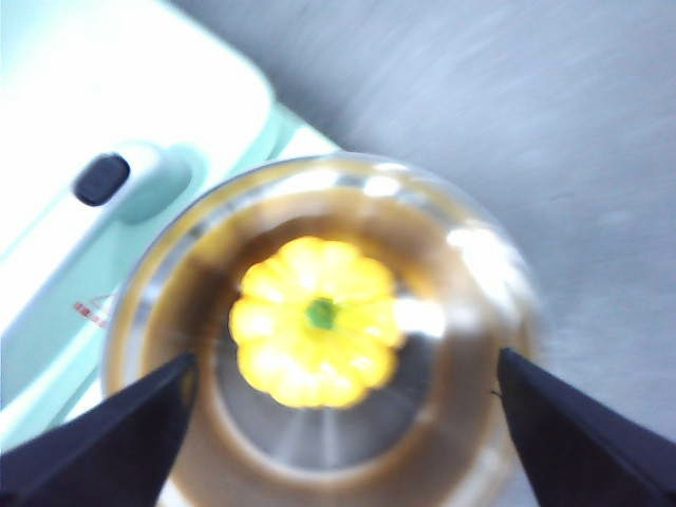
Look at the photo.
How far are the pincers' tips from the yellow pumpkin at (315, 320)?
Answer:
about 7.8cm
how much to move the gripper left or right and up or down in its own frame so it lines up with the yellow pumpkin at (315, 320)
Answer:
left 1.4cm, down 2.7cm
